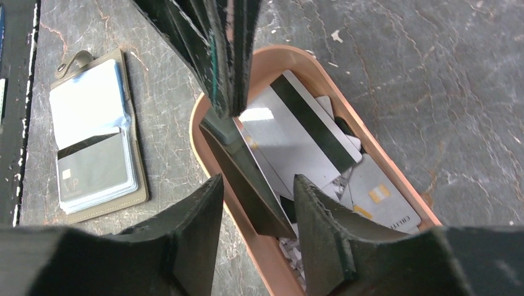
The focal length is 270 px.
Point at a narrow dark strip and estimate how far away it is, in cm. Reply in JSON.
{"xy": [317, 129], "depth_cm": 18.8}
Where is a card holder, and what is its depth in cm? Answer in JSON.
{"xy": [101, 174], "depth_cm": 25.0}
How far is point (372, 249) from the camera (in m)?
0.043
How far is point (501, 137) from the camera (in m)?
0.165
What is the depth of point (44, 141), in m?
0.301
